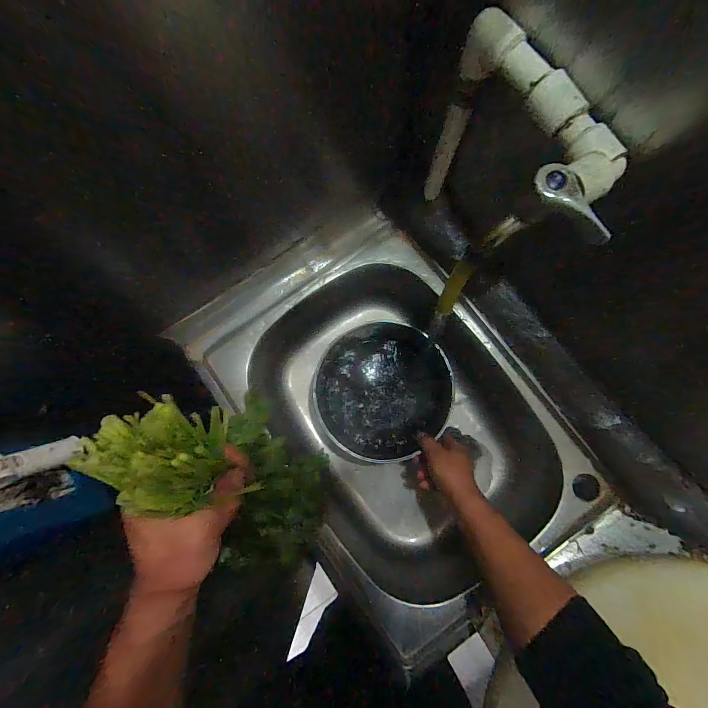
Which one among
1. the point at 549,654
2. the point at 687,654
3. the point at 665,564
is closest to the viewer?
the point at 549,654

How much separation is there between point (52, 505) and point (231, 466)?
0.351 meters

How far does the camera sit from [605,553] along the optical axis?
1.535 ft

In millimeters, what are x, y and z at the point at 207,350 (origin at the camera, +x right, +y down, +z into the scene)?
(-240, -7, 549)

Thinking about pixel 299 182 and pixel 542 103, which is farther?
pixel 299 182

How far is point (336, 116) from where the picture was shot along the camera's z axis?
485mm

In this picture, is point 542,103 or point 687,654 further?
point 687,654

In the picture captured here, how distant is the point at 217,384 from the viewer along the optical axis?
1.828 ft

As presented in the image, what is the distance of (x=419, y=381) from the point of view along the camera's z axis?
0.684 m

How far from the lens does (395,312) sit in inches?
29.17

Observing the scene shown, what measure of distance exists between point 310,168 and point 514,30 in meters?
0.311

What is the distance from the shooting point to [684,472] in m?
0.449

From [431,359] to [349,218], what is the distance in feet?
1.022

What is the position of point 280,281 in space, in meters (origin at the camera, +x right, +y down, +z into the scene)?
(-0.123, -0.121, 0.560)

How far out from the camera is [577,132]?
0.268 meters

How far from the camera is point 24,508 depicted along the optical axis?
0.405 metres

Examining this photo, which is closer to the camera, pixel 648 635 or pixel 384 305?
pixel 648 635

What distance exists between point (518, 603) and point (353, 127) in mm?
634

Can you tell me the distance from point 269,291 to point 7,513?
1.384 feet

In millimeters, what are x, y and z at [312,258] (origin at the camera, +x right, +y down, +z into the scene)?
(-70, -161, 569)

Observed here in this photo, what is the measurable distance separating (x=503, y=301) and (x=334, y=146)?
1.162 feet

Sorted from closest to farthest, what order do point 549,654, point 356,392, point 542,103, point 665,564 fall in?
point 542,103 < point 549,654 < point 665,564 < point 356,392

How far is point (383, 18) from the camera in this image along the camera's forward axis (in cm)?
42.0
